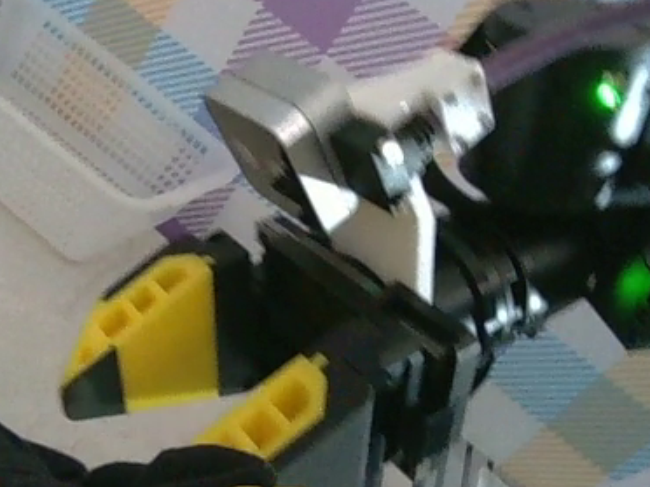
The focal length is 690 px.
Looking at point (313, 419) and point (196, 54), the one further back is point (196, 54).
The depth of point (91, 276) is 24.2 in.
Point (383, 20) has a depth from the camera of 27.8 in.
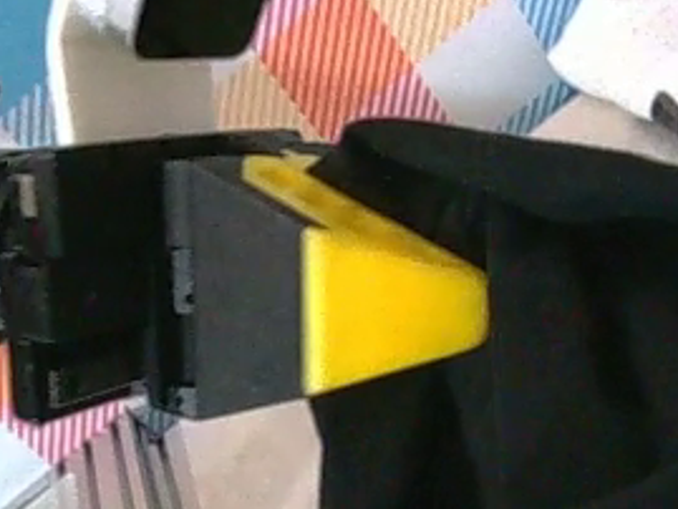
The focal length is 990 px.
The depth of point (91, 341) is 9.0 in.
Point (339, 401) has a depth from the camera of 8.4 in.
